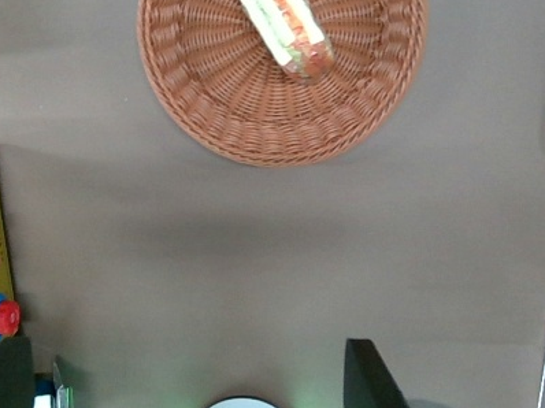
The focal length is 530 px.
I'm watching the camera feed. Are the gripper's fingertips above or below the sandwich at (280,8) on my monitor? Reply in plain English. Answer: In the frame, the gripper's fingertips are below the sandwich at (280,8).
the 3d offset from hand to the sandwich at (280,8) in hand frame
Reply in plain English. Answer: Using the gripper's own axes, the move from the fingertips to the sandwich at (280,8) is 5.8cm right, 15.1cm up and 35.6cm forward.
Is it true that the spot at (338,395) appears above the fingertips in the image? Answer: No.
